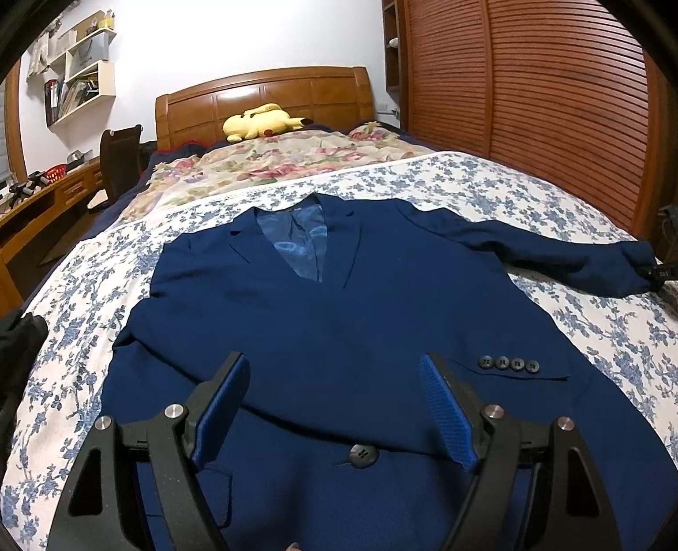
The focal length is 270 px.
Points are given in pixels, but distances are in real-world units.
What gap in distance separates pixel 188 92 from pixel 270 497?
1907mm

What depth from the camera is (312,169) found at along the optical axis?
83.3cm

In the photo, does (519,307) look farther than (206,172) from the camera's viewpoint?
No

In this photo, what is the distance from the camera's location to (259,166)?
3.098 ft

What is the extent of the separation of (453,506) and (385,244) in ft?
1.04

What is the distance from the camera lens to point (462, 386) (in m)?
0.08

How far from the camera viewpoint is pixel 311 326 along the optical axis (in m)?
0.25

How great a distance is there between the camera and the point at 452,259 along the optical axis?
31.7 cm

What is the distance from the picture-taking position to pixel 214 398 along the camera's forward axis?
0.248 ft

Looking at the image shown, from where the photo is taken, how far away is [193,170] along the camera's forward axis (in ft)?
3.34

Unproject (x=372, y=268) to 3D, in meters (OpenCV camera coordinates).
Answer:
(0.039, -0.009, 0.324)

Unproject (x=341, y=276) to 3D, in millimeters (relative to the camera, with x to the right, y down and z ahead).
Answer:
(3, 2, 317)

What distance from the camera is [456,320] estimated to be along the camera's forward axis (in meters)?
0.24

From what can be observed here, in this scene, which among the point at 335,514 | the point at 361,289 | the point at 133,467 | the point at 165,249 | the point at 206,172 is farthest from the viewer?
the point at 206,172

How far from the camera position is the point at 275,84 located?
4.395 feet

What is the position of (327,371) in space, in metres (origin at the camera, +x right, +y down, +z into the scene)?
(-0.009, 0.075, 0.204)

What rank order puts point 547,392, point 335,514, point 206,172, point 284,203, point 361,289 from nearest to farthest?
point 335,514, point 547,392, point 361,289, point 284,203, point 206,172

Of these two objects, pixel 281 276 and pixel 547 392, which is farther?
pixel 281 276

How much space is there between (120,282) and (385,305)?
406mm

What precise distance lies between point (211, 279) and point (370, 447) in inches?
10.36

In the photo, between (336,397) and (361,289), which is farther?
(361,289)

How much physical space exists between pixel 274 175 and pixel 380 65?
1464 millimetres
